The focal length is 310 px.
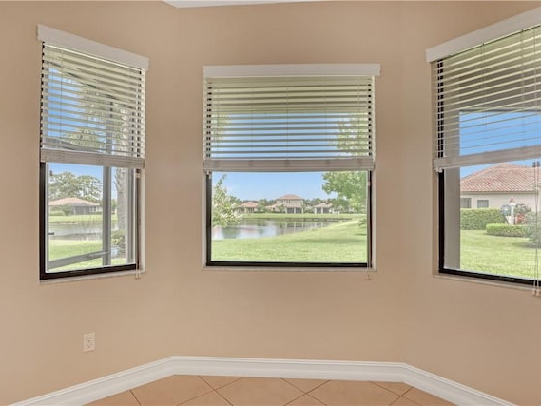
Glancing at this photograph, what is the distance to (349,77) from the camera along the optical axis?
87.0 inches

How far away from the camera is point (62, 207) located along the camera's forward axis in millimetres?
2004

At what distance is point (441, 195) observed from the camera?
206 centimetres

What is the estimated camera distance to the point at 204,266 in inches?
91.2

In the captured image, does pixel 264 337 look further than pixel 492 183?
Yes

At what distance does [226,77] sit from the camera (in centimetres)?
228

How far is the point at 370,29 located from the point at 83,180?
2.20 metres

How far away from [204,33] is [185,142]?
798mm

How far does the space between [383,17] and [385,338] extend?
224 centimetres

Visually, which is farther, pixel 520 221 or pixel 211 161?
pixel 211 161

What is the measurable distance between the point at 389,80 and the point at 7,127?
236 centimetres

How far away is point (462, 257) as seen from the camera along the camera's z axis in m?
1.99

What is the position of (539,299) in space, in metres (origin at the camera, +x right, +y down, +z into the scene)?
(1.43, 0.51, 1.63)

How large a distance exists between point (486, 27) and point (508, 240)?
127 cm

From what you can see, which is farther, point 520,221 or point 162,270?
point 162,270

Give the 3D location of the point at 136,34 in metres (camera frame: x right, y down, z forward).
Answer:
(-0.92, -1.15, 2.18)

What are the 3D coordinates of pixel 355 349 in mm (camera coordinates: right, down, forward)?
(595, 1029, 2190)

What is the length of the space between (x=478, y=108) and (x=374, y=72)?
0.70 metres

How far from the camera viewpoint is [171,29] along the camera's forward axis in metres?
2.28

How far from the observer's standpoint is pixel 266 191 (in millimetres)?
2351

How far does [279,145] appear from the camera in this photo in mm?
2275
